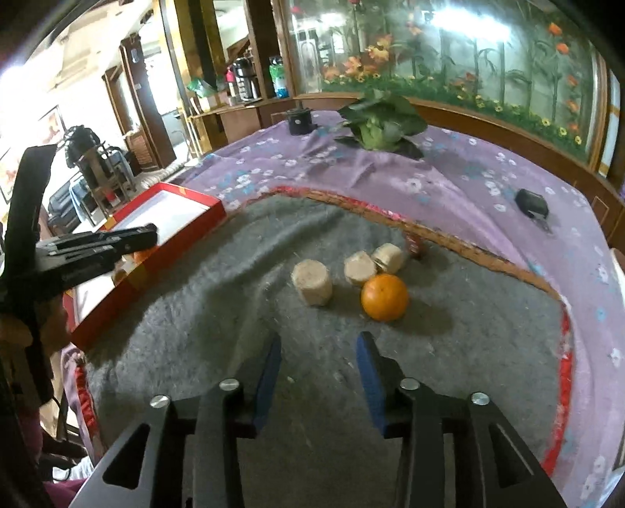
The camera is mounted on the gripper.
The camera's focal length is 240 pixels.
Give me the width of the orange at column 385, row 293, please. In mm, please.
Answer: 34
